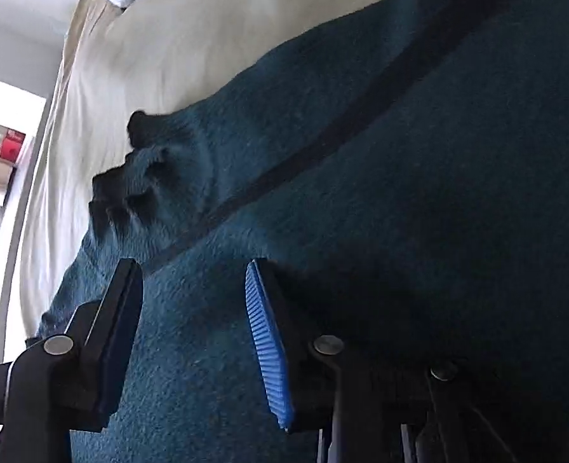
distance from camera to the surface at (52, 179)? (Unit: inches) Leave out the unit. 18.2
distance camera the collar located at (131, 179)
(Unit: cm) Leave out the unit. 21.3
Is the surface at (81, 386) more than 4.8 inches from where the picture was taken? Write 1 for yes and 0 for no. 0
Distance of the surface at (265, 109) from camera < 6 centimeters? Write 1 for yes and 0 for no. 0
